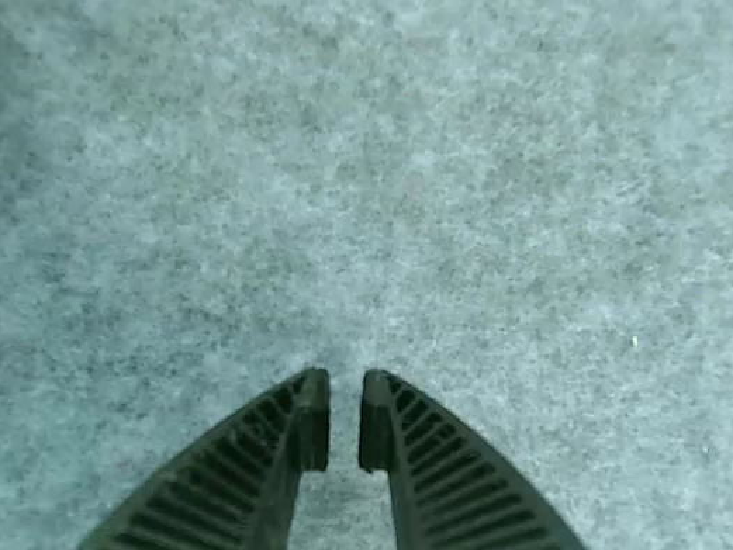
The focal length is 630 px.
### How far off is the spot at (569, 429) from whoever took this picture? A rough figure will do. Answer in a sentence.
The camera is 135 millimeters from the spot at (569, 429).

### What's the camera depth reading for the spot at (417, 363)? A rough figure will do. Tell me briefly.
Maybe 136 millimeters.

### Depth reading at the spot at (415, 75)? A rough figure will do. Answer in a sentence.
The depth is 142 millimeters.

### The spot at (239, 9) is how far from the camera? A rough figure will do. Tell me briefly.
142 millimeters.

